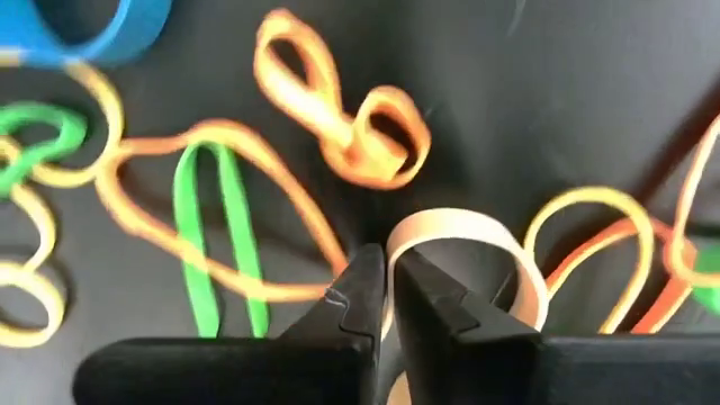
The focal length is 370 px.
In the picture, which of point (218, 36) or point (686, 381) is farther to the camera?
point (218, 36)

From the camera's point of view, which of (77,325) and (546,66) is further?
(77,325)

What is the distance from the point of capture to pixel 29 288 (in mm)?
117

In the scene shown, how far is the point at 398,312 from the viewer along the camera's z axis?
0.302ft

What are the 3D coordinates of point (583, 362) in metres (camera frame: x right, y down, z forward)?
(0.022, 0.016, 0.035)

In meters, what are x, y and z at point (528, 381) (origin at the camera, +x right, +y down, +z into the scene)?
(0.018, 0.019, 0.038)

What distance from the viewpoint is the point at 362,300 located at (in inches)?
2.74

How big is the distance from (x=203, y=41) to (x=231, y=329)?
0.086 metres

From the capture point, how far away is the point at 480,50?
0.091m

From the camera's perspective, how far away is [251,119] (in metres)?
0.098

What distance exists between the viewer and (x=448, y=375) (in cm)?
6.1

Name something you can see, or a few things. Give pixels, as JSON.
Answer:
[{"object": "tan rubber band", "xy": [473, 243]}, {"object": "orange twisted band", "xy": [360, 134]}, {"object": "green band", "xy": [214, 225]}]

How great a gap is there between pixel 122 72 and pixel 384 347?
11.2 cm

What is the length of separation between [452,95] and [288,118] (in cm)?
4.3

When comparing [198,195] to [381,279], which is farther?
[198,195]

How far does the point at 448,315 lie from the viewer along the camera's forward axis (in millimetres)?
64

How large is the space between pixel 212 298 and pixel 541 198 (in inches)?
4.03

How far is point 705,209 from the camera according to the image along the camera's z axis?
10.2cm
